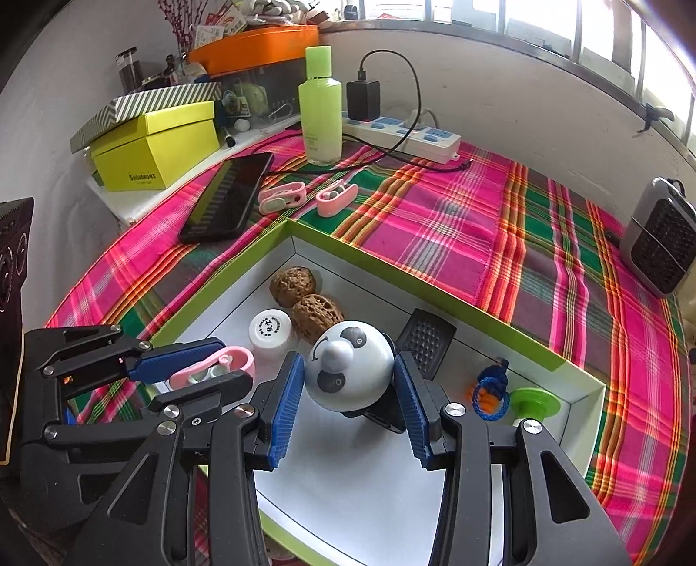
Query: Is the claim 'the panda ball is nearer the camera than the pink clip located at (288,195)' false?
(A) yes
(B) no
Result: (B)
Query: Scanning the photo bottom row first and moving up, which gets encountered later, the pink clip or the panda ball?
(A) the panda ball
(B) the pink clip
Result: (B)
